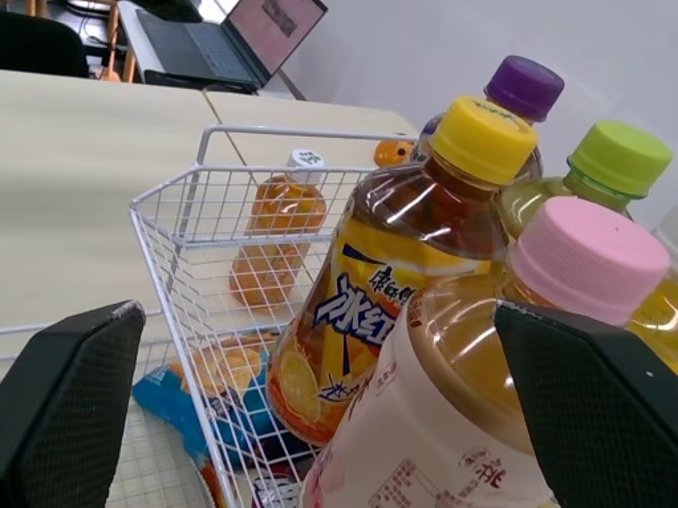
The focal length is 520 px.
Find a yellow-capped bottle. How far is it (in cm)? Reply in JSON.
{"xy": [419, 223], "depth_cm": 16.9}
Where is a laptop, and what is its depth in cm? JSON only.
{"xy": [240, 51], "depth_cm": 126.7}
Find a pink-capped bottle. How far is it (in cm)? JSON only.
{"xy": [426, 475], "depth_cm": 13.4}
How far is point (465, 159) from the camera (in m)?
0.160
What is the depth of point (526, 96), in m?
0.221
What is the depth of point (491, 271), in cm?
17.0
